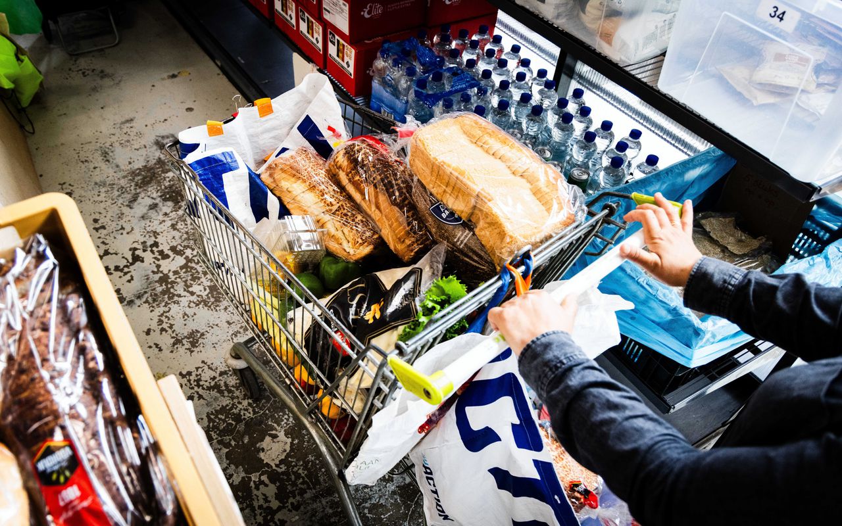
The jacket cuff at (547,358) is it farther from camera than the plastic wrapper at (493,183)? No.
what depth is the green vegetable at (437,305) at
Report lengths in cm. Somewhere near 116.1 centimeters.
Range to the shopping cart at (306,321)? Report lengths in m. 1.254 meters.
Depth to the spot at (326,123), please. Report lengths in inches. Depth: 61.4 inches.
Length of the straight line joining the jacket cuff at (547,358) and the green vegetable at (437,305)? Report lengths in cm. Roughly 28.2 centimeters in a straight line.
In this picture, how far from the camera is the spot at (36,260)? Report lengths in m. Approximately 0.774 meters.
